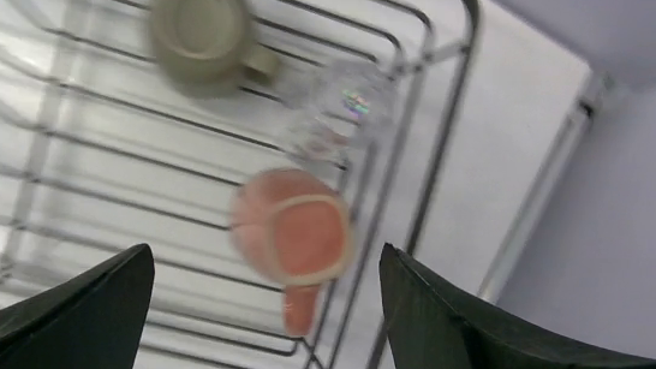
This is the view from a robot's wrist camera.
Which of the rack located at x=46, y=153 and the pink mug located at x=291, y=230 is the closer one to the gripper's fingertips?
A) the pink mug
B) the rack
A)
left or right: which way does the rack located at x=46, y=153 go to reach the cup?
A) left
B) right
B)
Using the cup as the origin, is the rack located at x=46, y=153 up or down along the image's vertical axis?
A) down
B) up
A)
